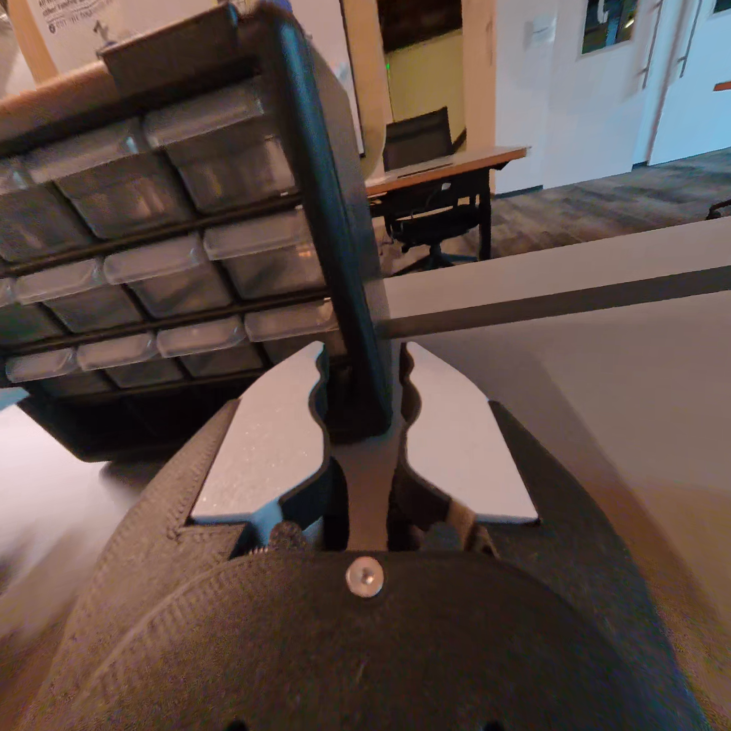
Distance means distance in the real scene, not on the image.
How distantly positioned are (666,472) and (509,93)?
4.627 metres

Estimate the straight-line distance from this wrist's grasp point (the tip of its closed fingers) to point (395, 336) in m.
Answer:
0.194

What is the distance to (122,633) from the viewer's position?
0.152 ft

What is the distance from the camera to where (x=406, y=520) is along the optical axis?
16.8cm

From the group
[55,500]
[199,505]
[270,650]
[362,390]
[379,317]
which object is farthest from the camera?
[55,500]

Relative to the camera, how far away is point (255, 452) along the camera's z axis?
76 mm

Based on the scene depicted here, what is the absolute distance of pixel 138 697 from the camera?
3.8 centimetres

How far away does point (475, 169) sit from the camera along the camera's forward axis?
1408mm

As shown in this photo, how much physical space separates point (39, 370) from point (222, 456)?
0.225m

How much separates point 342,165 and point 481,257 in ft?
6.220

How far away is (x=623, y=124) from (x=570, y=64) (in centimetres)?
87.2

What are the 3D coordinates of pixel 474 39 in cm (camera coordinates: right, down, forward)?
(132.8, -398.0, 374.8)

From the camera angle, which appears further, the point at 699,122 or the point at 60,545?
the point at 699,122

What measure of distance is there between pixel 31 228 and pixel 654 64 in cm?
519.9

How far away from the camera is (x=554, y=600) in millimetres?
47

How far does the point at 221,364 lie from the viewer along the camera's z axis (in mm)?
202

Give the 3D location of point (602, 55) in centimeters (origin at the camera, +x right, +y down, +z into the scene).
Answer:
(239.1, -312.5, 309.4)

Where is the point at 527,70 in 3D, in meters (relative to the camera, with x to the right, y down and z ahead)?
(1.702, -3.109, 3.230)

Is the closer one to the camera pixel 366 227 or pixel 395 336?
pixel 366 227

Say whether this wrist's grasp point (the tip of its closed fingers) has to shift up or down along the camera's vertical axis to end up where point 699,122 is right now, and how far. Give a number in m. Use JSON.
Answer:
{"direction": "up", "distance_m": 2.622}

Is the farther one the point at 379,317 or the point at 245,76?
the point at 379,317

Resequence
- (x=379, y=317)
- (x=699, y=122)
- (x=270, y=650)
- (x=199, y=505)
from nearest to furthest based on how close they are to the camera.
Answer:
1. (x=270, y=650)
2. (x=199, y=505)
3. (x=379, y=317)
4. (x=699, y=122)

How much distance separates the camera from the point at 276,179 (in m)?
0.136

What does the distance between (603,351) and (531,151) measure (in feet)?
14.957

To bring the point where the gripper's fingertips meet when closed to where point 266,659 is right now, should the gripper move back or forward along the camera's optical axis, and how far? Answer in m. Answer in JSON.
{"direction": "back", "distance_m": 0.103}

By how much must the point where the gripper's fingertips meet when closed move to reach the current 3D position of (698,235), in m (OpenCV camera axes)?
(0.402, -0.149, 0.225)

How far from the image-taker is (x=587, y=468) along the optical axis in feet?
0.557
